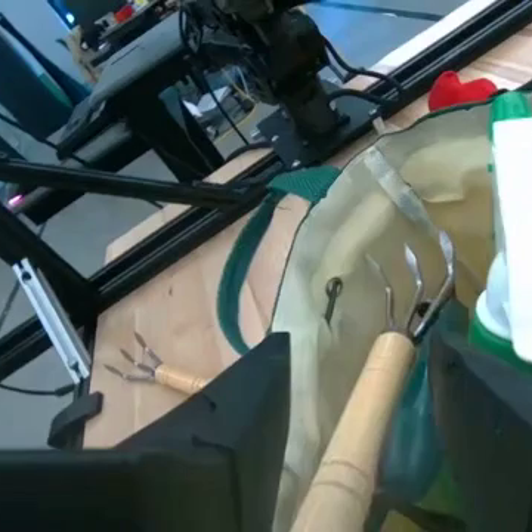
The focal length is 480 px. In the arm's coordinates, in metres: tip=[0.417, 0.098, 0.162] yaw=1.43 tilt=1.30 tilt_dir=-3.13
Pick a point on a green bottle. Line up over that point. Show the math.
Green bottle: pixel (520, 281)
Where the gripper would land: below the image
Gap right in the image ≈ 0.038 m
Gap up in the image ≈ 0.029 m
Image right, in the arm's axes = (cos(yaw), sin(yaw)) = (cos(1.43), sin(1.43)) = (0.140, 0.990)
Image up, in the arm's axes = (-sin(yaw), cos(yaw)) = (-0.990, 0.140)
Move = gap right × image right + gap up × image up = 0.038 × (0.140, 0.990) + 0.029 × (-0.990, 0.140) = (-0.023, 0.042) m
Goal = tip + move = (0.417, 0.098) + (-0.023, 0.042) = (0.394, 0.140) m
Length of the move = √((-0.023)² + 0.042²) = 0.048 m
Already lined up (within 0.02 m)? 0.048 ≥ 0.02, so no
